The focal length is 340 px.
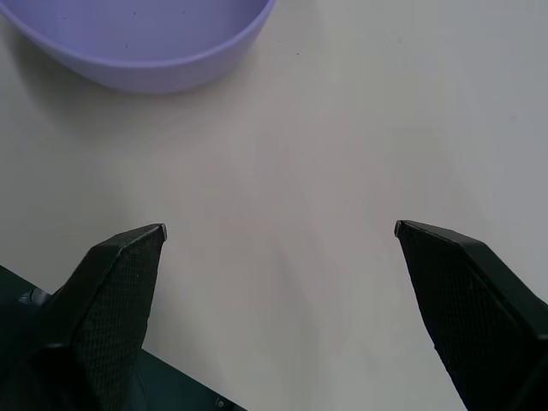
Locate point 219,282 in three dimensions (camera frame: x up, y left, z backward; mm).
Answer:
(-40, 26, -176)

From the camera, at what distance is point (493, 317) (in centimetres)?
6.2

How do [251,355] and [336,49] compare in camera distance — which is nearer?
[251,355]

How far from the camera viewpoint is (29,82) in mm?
182

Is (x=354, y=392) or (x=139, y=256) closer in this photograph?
(x=139, y=256)

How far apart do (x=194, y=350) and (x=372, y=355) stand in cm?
9.3

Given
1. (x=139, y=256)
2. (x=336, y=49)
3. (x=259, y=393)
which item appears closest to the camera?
(x=139, y=256)

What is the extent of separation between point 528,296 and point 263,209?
5.49 inches

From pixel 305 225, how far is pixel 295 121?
65 mm

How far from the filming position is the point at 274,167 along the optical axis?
0.198m

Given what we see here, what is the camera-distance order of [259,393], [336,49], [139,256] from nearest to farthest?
1. [139,256]
2. [259,393]
3. [336,49]

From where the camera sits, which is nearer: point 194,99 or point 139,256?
point 139,256

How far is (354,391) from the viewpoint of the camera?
172 mm

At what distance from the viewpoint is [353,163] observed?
209 mm

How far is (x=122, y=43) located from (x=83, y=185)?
0.279 feet

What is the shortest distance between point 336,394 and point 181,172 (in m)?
0.142

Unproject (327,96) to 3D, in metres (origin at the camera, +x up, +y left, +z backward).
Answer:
(0.070, -0.037, -0.216)

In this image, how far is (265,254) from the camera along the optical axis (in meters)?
0.184

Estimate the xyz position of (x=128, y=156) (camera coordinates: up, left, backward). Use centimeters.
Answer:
(2.6, 7.6, -18.2)

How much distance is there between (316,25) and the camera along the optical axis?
0.741ft

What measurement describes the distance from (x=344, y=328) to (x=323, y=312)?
1.4cm

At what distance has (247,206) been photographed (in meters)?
0.189

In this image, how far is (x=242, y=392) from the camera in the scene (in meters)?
0.163
